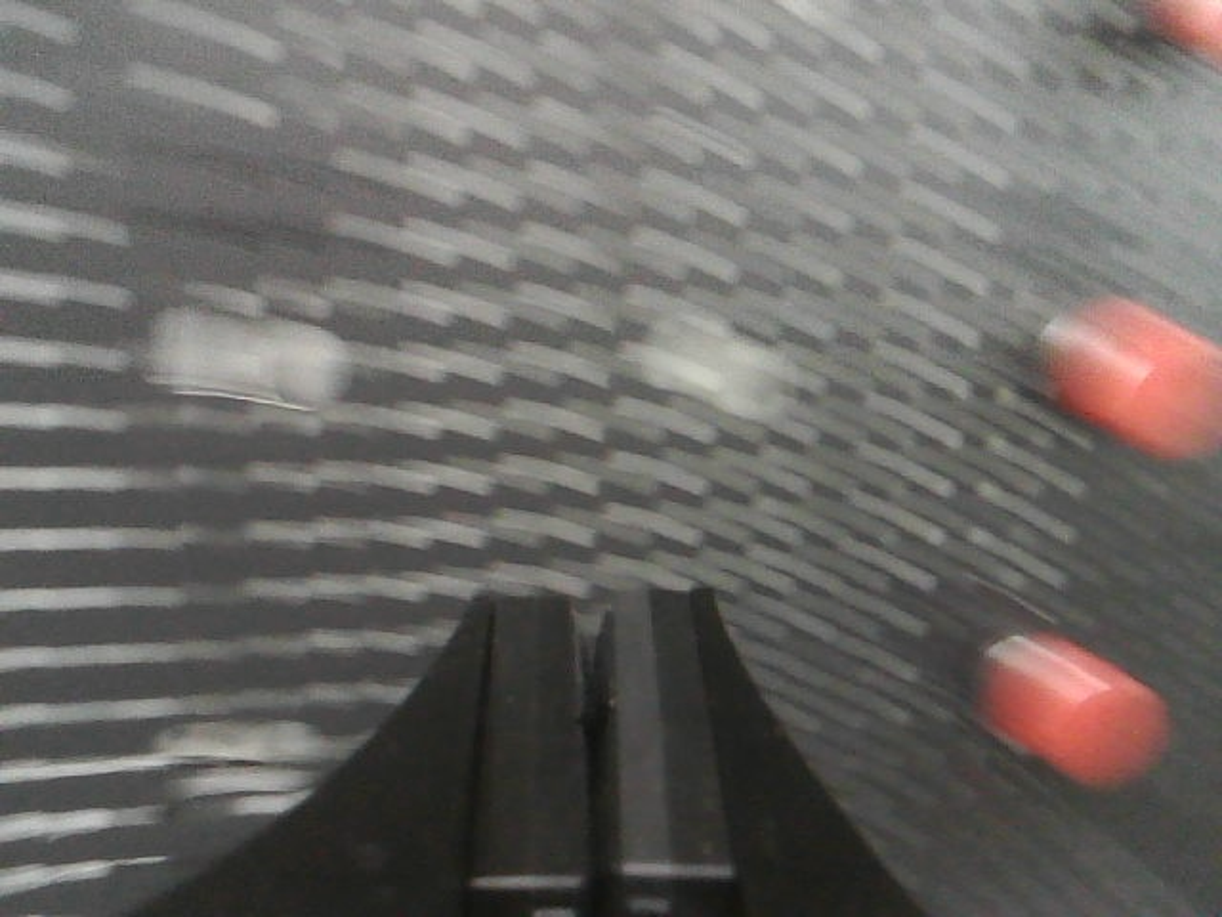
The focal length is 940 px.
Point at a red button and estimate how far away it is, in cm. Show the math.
Position in the image: (1058, 702)
Opposite edges: (1042, 757), (1099, 660)
Size in pixels = sqrt((1099 - 1042)**2 + (757 - 660)**2) = 113 px
Actual size ~ 3.8 cm
Depth = focal length * actual size / size in pixels = 940 * 3.8 / 113 = 31.6 cm
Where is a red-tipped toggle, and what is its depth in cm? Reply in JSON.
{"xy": [1131, 371], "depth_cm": 28.6}
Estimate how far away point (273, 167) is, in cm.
22.3
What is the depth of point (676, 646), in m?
0.098
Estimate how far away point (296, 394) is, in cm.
23.5
